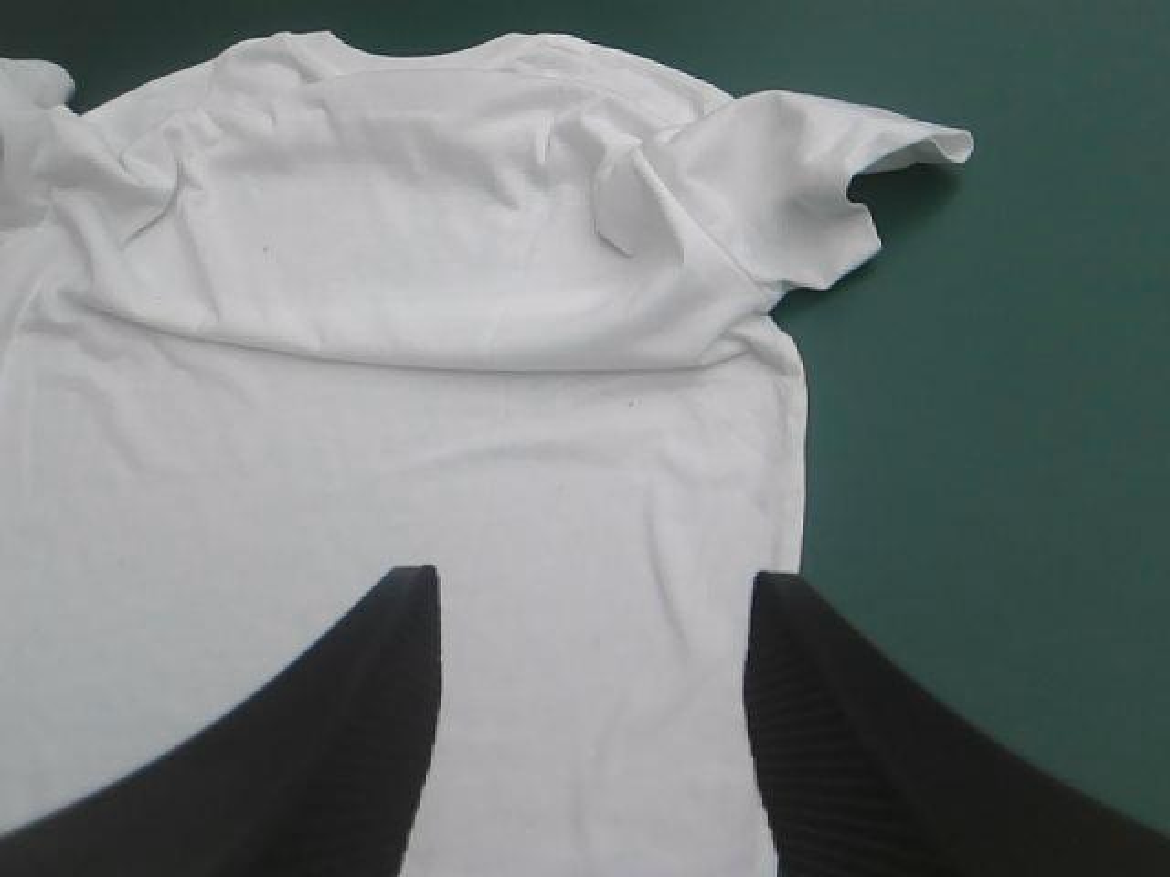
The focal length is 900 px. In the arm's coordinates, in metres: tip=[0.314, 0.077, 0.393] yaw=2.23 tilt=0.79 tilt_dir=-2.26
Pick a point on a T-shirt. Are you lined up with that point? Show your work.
T-shirt: at (404, 421)
Going straight down, the gripper lands at: (728, 739)
Offset right in the image: about -0.166 m
Offset up in the image: about 0.159 m
Image right, in the arm's axes = (cos(yaw), sin(yaw)) = (cos(2.23), sin(2.23)) = (-0.612, 0.790)
Image up, in the arm's axes = (-sin(yaw), cos(yaw)) = (-0.790, -0.612)
Move = offset right * image right + offset up * image up = -0.166 * (-0.612, 0.790) + 0.159 * (-0.790, -0.612) = (-0.024, -0.228) m
Target = tip + move = (0.314, 0.077) + (-0.024, -0.228) = (0.290, -0.151) m
Distance to move = sqrt((-0.024)^2 + (-0.228)^2) = 0.229 m
Lined up (within 0.02 m)? 0.229 >= 0.02, so no
